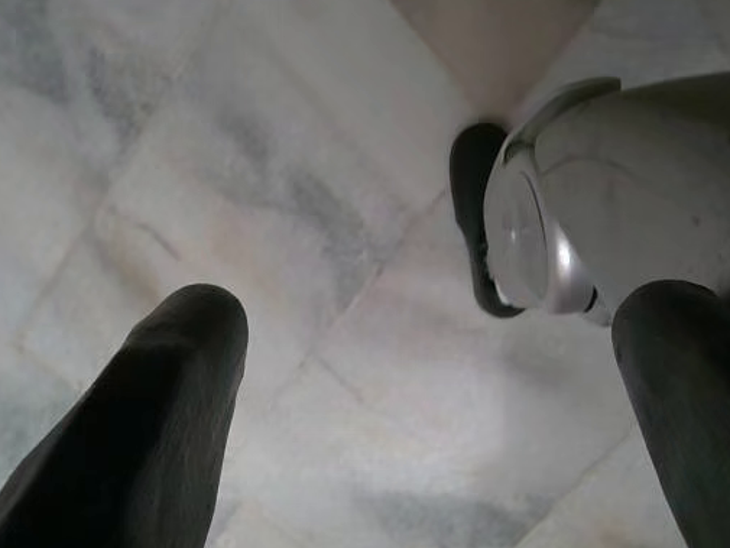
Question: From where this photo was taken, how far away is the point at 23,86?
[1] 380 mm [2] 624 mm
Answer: 2

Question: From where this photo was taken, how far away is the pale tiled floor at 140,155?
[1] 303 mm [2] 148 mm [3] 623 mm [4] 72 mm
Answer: 3

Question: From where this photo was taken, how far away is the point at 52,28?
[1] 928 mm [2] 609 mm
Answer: 2

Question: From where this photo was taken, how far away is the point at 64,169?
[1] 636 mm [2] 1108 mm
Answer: 1

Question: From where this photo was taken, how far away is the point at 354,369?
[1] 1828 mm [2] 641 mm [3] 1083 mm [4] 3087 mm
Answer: 2

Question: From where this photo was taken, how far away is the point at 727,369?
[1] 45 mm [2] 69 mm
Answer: 2

